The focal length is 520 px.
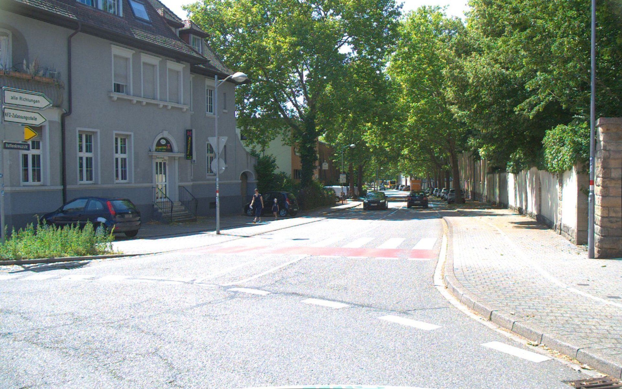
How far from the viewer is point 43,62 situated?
813 inches

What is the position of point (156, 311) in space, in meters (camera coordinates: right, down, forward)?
(-2.16, 1.55, 7.08)

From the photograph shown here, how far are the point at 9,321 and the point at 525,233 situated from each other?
14.6 meters

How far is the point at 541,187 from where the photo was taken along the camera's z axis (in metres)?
21.4

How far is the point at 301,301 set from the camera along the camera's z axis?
7.33 m

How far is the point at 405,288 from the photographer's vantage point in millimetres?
8254

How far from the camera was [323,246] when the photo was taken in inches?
581

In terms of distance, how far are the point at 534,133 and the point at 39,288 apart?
18812 millimetres

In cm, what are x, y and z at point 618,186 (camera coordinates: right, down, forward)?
(633, -9, 1096)

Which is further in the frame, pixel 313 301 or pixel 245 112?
pixel 245 112

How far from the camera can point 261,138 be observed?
129ft

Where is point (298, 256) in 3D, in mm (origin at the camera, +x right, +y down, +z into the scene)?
(-410, 1469, 12353)

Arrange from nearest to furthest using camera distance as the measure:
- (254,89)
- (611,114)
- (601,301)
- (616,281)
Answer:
(601,301), (616,281), (611,114), (254,89)

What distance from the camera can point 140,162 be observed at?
25.5 meters

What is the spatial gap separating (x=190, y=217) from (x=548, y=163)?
17.7 m

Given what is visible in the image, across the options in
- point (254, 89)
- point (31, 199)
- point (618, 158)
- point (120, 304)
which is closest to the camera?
point (120, 304)

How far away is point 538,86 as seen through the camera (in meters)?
14.6

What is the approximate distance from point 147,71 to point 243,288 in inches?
804

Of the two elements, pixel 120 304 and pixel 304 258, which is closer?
pixel 120 304

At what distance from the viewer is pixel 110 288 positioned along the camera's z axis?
8754 mm

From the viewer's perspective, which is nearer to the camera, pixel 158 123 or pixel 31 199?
pixel 31 199

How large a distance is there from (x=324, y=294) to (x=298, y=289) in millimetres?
582

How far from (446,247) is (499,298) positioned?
7.13 metres
